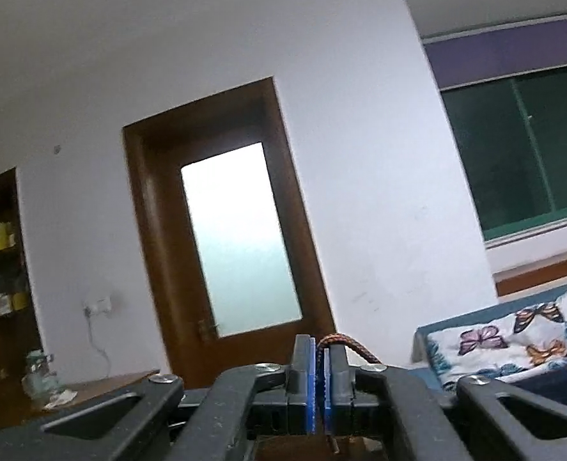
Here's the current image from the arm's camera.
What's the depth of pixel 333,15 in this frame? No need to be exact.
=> 2.3 meters
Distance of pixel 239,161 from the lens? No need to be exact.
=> 2.6 meters
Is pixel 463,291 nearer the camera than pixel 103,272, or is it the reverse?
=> Pixel 463,291
